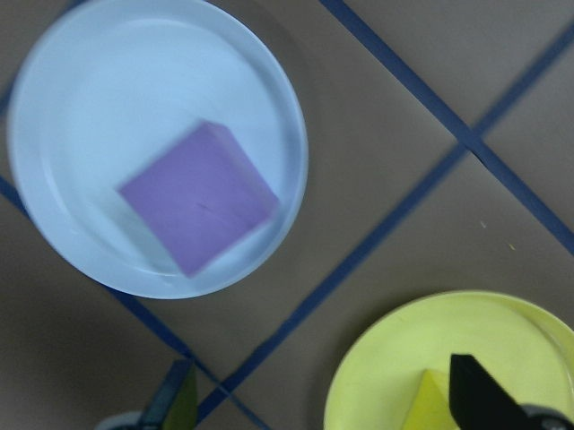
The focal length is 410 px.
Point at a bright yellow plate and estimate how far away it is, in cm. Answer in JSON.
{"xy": [408, 345], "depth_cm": 28.9}
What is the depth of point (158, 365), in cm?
30.2
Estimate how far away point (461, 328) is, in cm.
28.6
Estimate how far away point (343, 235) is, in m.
0.284
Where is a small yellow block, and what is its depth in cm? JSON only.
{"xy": [429, 400], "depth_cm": 27.9}
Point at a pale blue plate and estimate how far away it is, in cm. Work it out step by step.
Location: (82, 81)
Opposite edges: (9, 149), (308, 149)
Apparent size = 308 − 9 = 299 px
Physical size ≈ 19.6 cm
Distance = focal length × physical size ÷ apparent size = 410 × 19.6 ÷ 299 = 26.9 cm
